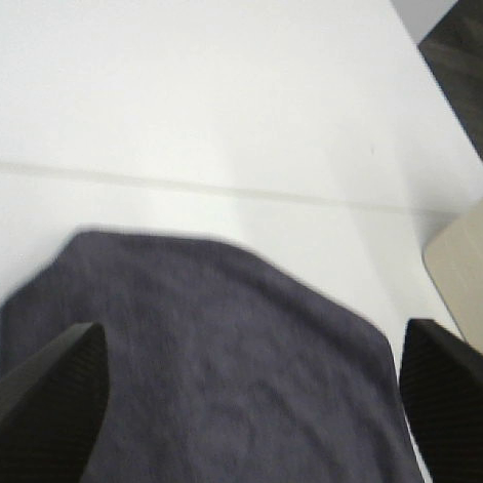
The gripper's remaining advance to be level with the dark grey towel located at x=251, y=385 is 9 inches.
